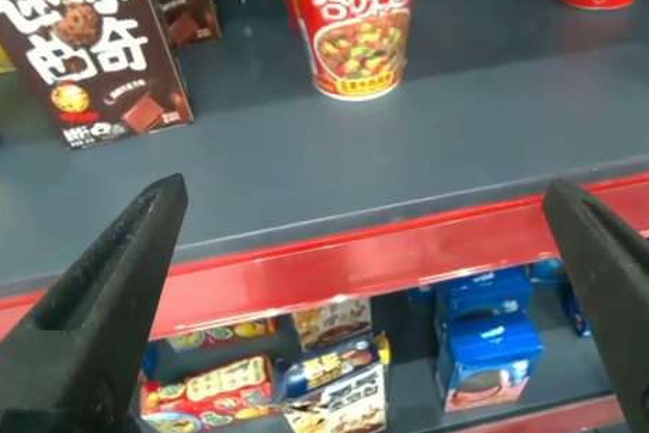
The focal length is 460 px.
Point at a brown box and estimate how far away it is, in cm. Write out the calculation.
Position in the image: (68, 13)
Endpoints: (12, 63), (152, 8)
Size in the image = sqrt((152 - 12)^2 + (63 - 8)^2) = 150 px
Actual size: about 8.7 cm
Distance from the camera = focal length * actual size / size in the image = 460 * 8.7 / 150 = 26.7 cm
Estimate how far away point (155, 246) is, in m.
0.104
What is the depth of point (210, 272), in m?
0.236
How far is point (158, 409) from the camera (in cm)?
49.6
